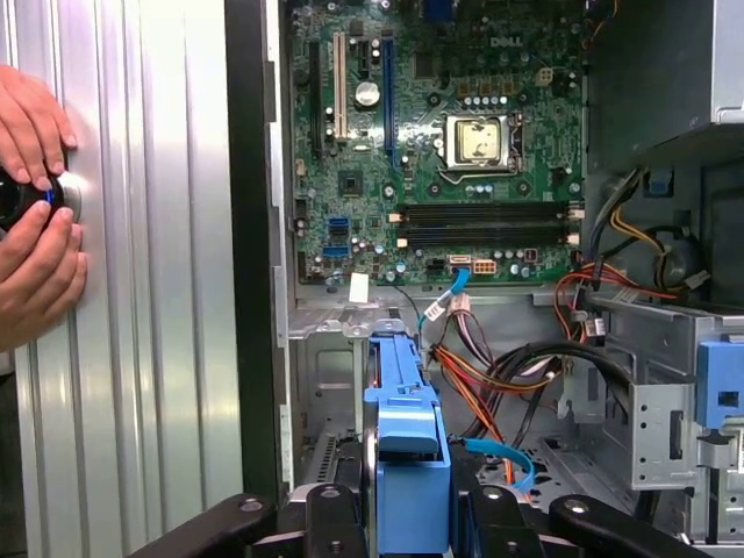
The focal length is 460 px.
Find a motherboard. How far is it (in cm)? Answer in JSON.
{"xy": [437, 150], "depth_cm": 38.9}
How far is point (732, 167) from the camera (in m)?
0.363
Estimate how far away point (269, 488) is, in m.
0.250
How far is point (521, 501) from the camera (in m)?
0.110
